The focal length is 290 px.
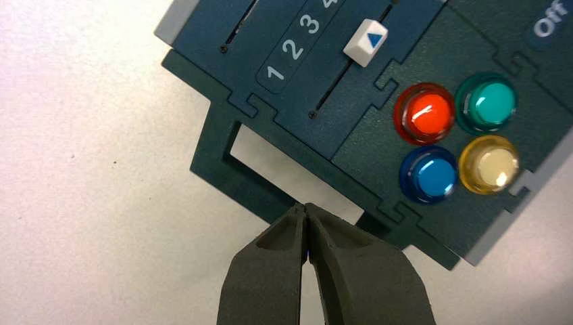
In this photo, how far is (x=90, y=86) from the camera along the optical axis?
0.178 m

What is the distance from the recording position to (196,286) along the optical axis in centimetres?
20.5

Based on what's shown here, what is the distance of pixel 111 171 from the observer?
0.609ft

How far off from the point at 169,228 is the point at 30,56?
133mm

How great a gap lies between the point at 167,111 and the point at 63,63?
0.066 meters

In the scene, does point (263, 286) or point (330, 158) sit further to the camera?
point (330, 158)

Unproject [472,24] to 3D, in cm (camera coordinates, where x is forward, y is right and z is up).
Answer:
(15.3, 9.9, 7.4)

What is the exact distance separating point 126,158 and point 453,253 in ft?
0.687

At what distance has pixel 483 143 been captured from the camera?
0.524 feet

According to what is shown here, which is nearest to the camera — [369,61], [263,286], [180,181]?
[263,286]

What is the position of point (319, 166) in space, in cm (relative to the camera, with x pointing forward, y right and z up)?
(16.2, 1.9, -0.1)

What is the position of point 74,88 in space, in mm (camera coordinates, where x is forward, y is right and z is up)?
(177, -129, 47)

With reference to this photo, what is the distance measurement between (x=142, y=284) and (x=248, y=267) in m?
0.160

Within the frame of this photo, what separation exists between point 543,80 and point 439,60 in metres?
0.060

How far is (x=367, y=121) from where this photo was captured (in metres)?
0.159

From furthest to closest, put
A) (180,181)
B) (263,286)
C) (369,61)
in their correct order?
1. (180,181)
2. (369,61)
3. (263,286)

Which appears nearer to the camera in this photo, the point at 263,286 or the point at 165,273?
the point at 263,286

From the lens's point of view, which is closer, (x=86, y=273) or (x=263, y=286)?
(x=263, y=286)

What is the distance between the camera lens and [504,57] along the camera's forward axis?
15.6 cm

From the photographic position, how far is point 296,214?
0.118 m

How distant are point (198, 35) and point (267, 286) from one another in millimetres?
128

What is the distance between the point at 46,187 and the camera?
0.184 metres

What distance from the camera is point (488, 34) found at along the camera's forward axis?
6.06 inches
